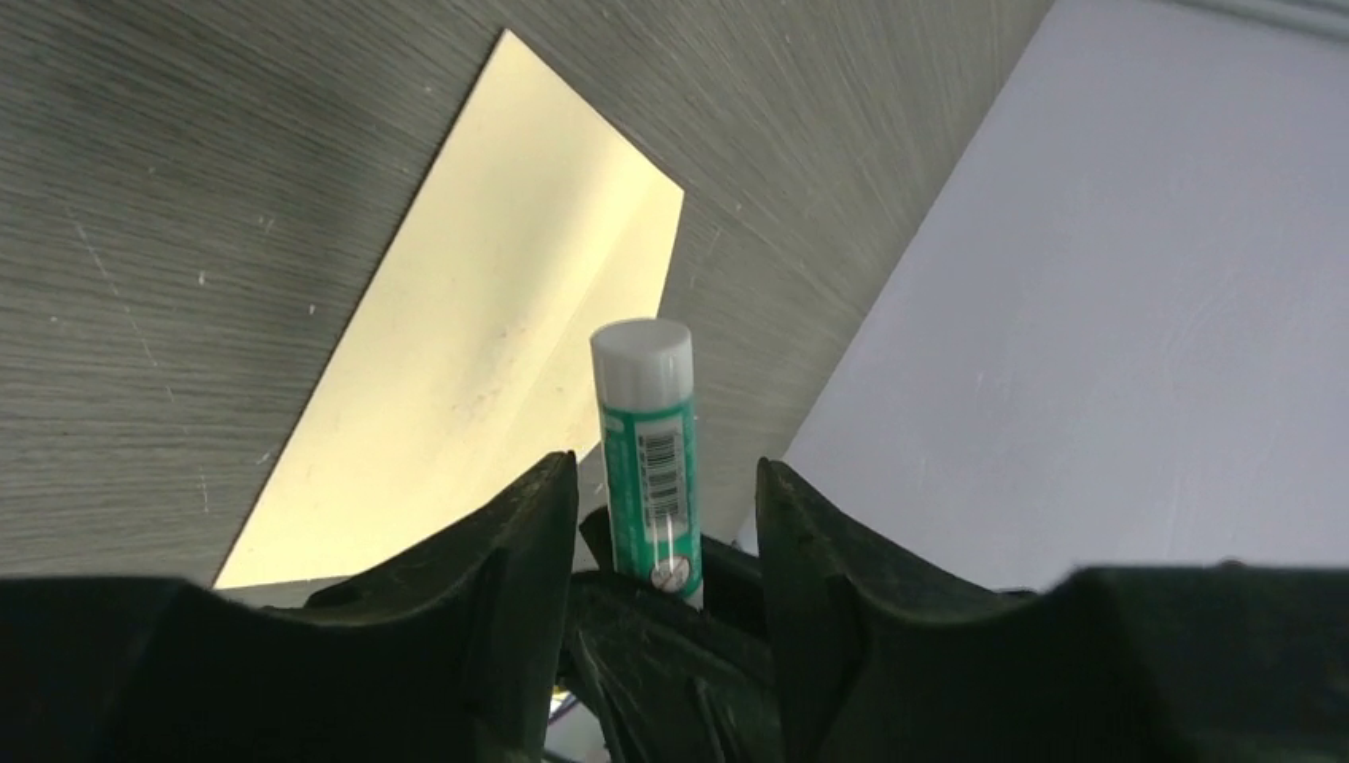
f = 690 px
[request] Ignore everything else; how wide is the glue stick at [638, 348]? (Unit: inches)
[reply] 0.7 inches
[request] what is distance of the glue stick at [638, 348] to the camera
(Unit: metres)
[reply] 0.119 metres
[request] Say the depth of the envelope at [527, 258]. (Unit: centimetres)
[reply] 28.0 centimetres
